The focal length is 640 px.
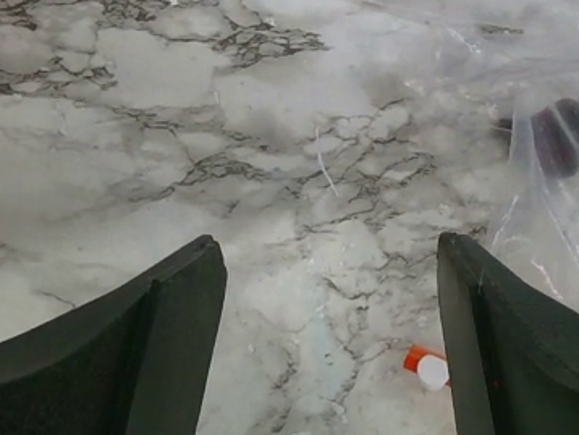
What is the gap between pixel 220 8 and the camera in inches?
13.22

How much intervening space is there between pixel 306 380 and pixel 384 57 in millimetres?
192

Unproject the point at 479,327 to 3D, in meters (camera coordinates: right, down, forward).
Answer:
(0.030, 0.018, 0.100)

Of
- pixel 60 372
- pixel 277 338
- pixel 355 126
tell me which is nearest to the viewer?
pixel 60 372

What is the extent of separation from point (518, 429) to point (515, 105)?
0.371 meters

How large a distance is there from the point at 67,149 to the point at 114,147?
20mm

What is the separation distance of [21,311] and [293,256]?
122mm

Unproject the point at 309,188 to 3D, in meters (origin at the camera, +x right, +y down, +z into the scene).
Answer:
(0.011, -0.015, 0.333)

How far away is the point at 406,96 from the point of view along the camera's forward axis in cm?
37.5

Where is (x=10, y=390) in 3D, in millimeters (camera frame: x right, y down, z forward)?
(-27, 17, 66)

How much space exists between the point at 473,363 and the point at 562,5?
0.441 m

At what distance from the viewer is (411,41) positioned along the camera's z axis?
1.271 ft

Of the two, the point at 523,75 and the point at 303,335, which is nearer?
the point at 303,335

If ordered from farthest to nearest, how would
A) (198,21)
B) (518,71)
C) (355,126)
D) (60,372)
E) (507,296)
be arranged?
(518,71), (355,126), (198,21), (507,296), (60,372)

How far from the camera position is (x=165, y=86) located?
1.026 feet

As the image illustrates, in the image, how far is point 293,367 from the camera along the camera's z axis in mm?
307

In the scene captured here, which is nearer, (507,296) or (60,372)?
(60,372)

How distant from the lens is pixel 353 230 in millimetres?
338

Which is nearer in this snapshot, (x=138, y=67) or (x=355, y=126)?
(x=138, y=67)

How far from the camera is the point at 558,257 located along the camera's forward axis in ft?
1.301

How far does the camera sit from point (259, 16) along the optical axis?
344mm

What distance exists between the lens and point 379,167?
1.163ft

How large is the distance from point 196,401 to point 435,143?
0.925 ft
